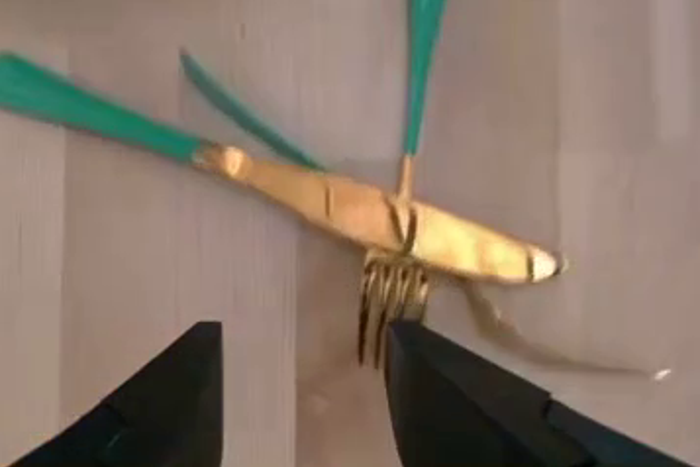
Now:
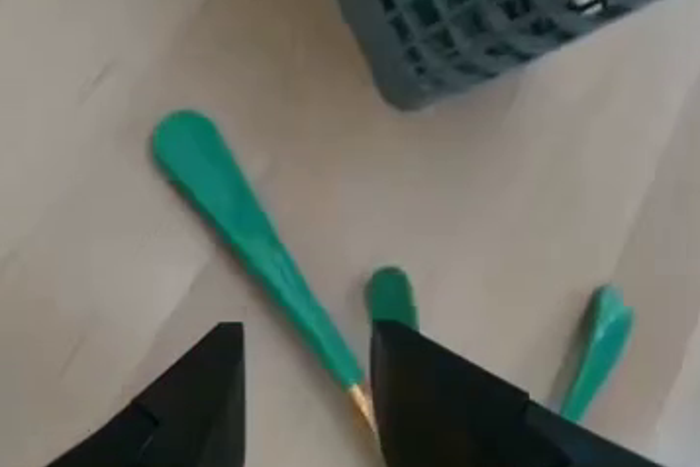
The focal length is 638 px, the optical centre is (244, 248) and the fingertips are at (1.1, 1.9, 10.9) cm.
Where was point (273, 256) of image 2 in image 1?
[113, 115]
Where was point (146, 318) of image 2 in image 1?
[53, 207]
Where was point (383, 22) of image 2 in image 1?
out of view
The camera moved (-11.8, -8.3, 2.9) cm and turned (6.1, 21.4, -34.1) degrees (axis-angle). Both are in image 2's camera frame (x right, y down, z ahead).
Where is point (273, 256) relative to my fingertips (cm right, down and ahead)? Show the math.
In image 1: (113, 115)
Lens distortion: small
Without the rotation = (113, 115) rotated by (-6.1, -21.4, 34.1) degrees = (-52, 39)
Disparity in x = -52 - 273 = -325 px
Pixels from centre = -52 - 244 = -296 px
Depth = (focal length * move right - pixels from centre * move ahead) / disparity = (638 * (-11.8) - (-296) * 2.9) / (-325) = (-7528.4 - (-858.4)) / (-325) = -6670 / (-325) = 20.5 cm
Right of the camera = (x - centre x) * depth / focal length = (273 - 244) * 20.5 / 638 = 0.9 cm
Down from the camera = (y - centre y) * depth / focal length = (256 - 248) * 20.5 / 638 = 0.3 cm
From the fingertips = (right, down, depth) - fingertips = (0.9, 0.3, 20.5) - (1.1, 1.9, 10.9) = (-0.2, -1.6, 9.6) cm
If I closed now, would that point be between the fingertips? no
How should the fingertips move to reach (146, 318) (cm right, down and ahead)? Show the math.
In image 1: (53, 207)
Lens distortion: small
Without the rotation = (53, 207) rotated by (-6.1, -21.4, 34.1) degrees = (-184, 74)
Disparity in x = -184 - 146 = -330 px
Pixels from centre = -184 - 244 = -428 px
Depth = (focal length * move right - pixels from centre * move ahead) / disparity = (638 * (-11.8) - (-428) * 2.9) / (-330) = (-7528.4 - (-1241.2)) / (-330) = -6287.2 / (-330) = 19.1 cm
Right of the camera = (x - centre x) * depth / focal length = (146 - 244) * 19.1 / 638 = -2.9 cm
Down from the camera = (y - centre y) * depth / focal length = (318 - 248) * 19.1 / 638 = 2.1 cm
From the fingertips = (right, down, depth) - fingertips = (-2.9, 2.1, 19.1) - (1.1, 1.9, 10.9) = (-4.0, 0.2, 8.2) cm
If I closed now, would that point be between the fingertips? no
